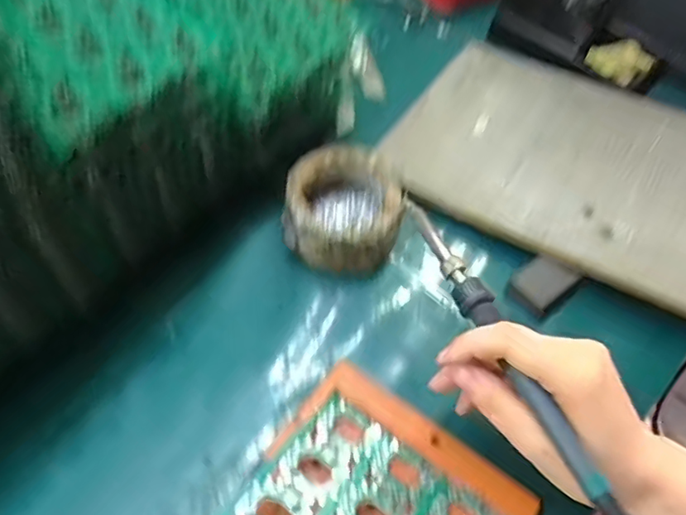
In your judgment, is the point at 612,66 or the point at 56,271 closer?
the point at 56,271

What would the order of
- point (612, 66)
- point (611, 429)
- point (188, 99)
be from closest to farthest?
point (611, 429) → point (188, 99) → point (612, 66)

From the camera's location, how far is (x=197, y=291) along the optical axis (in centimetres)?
40.5

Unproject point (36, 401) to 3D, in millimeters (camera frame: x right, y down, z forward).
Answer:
(-190, 90, 355)

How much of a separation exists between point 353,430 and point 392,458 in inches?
1.07

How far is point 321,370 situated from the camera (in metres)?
0.37

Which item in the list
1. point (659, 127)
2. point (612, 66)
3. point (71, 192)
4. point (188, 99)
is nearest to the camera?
point (71, 192)

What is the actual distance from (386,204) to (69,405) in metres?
0.25

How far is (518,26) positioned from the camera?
1.783 feet

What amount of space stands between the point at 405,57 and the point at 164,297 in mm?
350

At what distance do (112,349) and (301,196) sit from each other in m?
0.16

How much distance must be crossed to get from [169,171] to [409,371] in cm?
20.8

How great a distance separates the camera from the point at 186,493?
1.078 feet

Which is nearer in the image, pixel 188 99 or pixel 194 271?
pixel 188 99

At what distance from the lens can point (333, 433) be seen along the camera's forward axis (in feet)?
1.09

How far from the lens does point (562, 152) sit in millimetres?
461

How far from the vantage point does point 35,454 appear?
339 mm

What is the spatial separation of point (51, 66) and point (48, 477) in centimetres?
23.0

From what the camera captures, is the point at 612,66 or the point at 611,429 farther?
the point at 612,66

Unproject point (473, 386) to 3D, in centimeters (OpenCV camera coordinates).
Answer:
(6.8, 6.7, 29.7)

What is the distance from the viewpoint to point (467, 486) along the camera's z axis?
0.32 metres

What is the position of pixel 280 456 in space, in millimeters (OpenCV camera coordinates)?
(-34, 109, 313)

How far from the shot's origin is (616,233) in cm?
41.5
